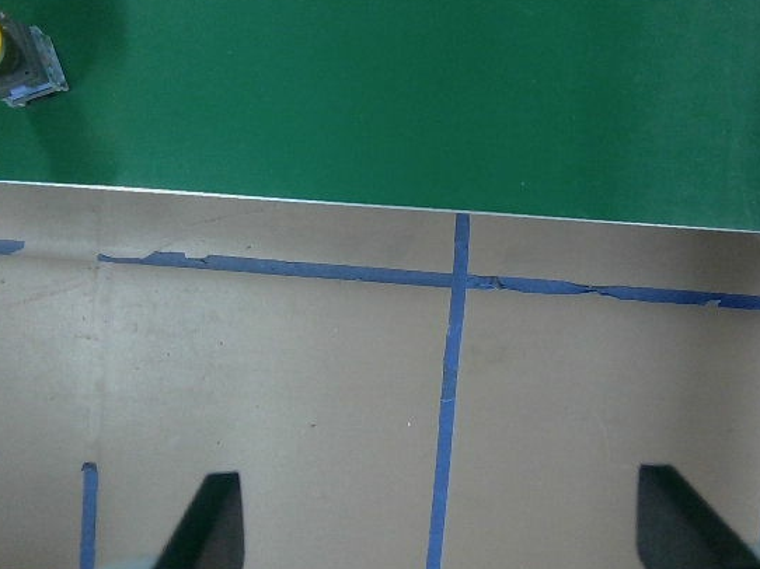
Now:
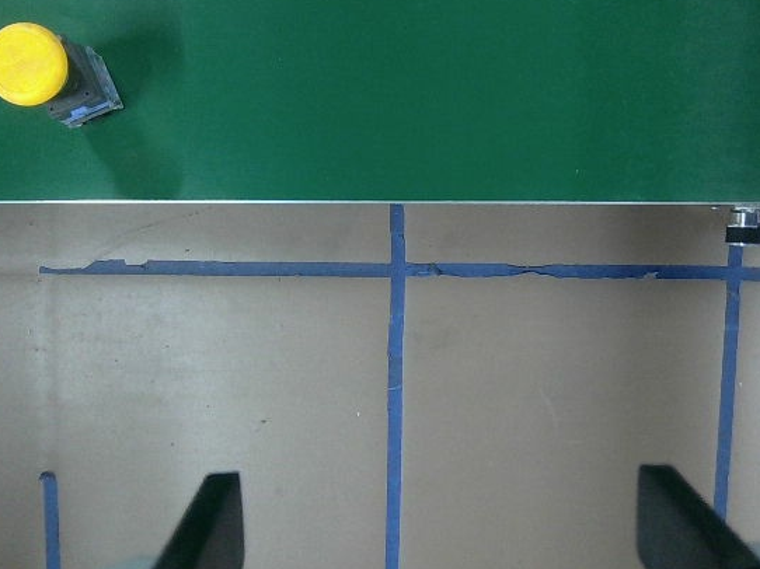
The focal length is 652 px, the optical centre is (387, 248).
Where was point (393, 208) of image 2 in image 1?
[458, 217]
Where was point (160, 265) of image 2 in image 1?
[220, 260]
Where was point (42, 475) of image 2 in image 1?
[84, 466]
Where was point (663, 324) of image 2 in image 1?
[723, 353]
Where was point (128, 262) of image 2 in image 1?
[188, 255]
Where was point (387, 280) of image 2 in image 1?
[448, 291]
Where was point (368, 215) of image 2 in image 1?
[433, 223]
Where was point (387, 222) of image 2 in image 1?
[452, 231]
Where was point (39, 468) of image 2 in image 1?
[81, 459]
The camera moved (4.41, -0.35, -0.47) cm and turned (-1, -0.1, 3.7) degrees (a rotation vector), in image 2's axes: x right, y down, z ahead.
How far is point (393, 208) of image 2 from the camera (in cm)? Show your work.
Same point in image 1: (458, 217)
Lens distortion: small
With the camera's turn undone = (458, 217) rotated by (1, 0.1, -3.7) degrees = (457, 201)
Disparity in x = 457 - 393 = 64 px
Pixels from centre = 457 - 387 = 70 px
Depth = (focal length * move right - pixels from centre * move ahead) / disparity = (652 * 4.41 - 70 * (-0.47)) / 64 = (2875.32 - (-32.9)) / 64 = 2908.22 / 64 = 45.4 cm
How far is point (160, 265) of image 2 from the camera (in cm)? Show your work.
Same point in image 1: (220, 260)
Lens distortion: small
With the camera's turn undone = (220, 260) rotated by (1, 0.1, -3.7) degrees = (222, 259)
Disparity in x = 222 - 160 = 62 px
Pixels from centre = 222 - 387 = -165 px
Depth = (focal length * move right - pixels from centre * move ahead) / disparity = (652 * 4.41 - (-165) * (-0.47)) / 62 = (2875.32 - 77.55) / 62 = 2797.77 / 62 = 45.1 cm
